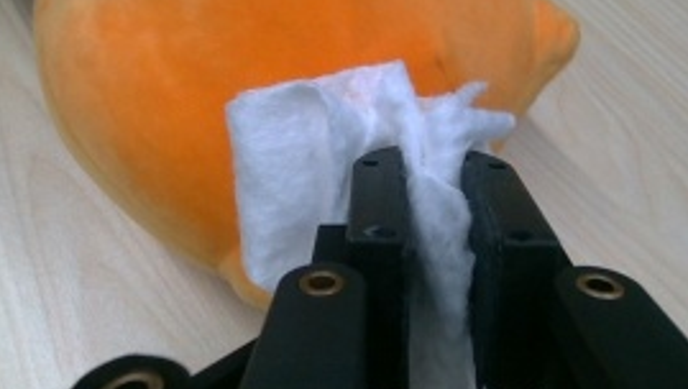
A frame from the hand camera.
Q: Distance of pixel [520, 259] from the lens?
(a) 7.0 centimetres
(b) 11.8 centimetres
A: (a)
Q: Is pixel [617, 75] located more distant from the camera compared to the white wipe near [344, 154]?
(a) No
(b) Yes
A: (b)
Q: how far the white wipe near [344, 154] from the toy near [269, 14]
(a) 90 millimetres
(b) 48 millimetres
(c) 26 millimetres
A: (b)
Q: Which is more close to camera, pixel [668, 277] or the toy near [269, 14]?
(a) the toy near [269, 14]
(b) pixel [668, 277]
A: (a)
